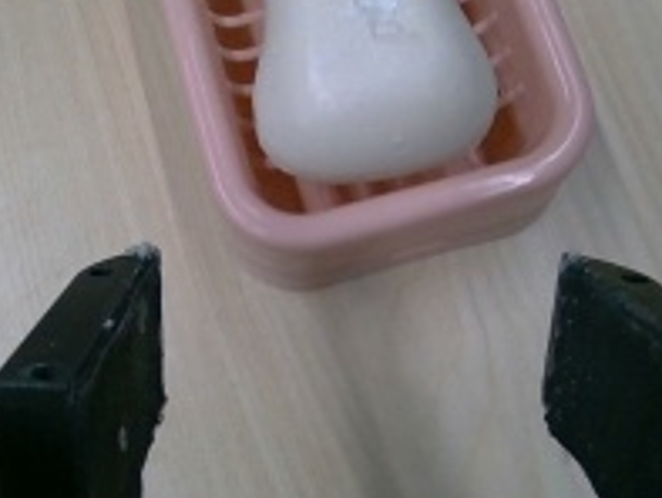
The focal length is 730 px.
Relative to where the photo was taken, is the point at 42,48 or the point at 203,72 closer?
the point at 203,72

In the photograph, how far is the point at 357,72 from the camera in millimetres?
145

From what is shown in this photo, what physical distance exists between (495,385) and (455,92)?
72 millimetres

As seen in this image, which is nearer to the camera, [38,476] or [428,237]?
[38,476]

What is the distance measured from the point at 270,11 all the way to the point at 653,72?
0.349ft

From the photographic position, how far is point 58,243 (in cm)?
18.3

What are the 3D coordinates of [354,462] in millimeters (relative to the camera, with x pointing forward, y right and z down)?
(173, 5, 50)

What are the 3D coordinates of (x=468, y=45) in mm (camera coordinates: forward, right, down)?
(150, 28, -41)

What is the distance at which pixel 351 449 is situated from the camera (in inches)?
6.84

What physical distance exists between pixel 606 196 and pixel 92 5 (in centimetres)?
14.7

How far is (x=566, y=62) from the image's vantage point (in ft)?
0.530

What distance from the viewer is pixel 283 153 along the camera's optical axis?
15.1 cm

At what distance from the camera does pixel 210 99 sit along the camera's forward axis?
160 millimetres

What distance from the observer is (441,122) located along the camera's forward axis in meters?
0.148

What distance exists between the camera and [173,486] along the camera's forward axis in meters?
0.171

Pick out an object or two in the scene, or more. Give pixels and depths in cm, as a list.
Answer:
- pink ribbed plastic soap dish (539, 176): 15.5 cm
- white waisted soap bar (354, 11): 14.7 cm

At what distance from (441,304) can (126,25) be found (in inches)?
4.47

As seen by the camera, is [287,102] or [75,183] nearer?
[287,102]
